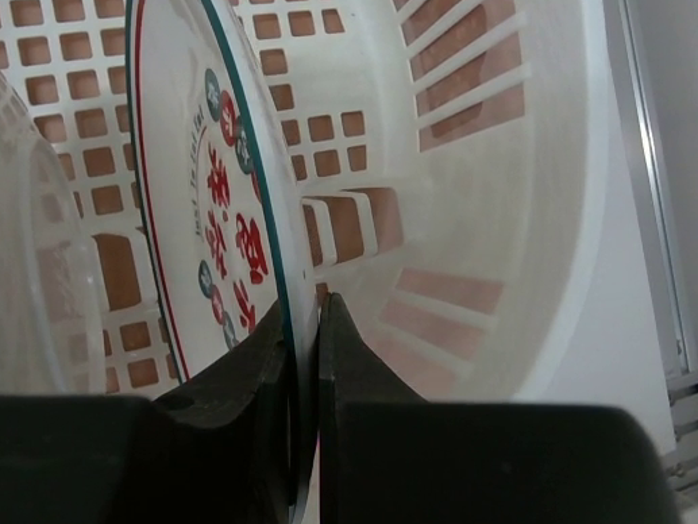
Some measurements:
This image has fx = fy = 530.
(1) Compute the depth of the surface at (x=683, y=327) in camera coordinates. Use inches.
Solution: 17.3 inches.
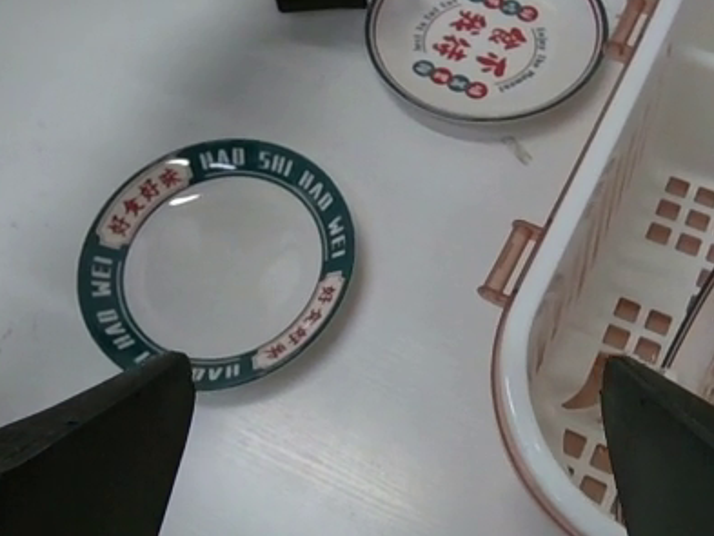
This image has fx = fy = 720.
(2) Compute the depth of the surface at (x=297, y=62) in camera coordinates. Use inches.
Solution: 24.2 inches.
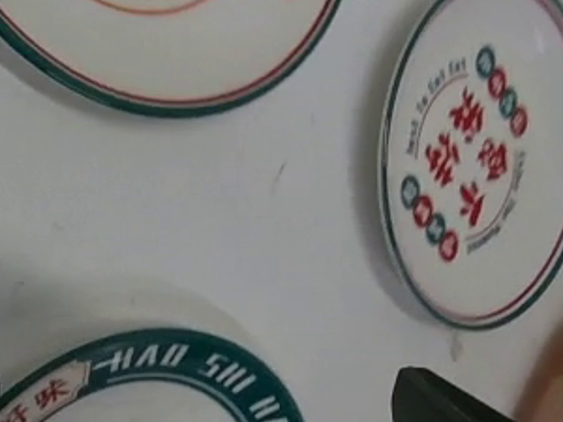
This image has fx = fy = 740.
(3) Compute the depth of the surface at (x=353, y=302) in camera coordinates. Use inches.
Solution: 15.4 inches.
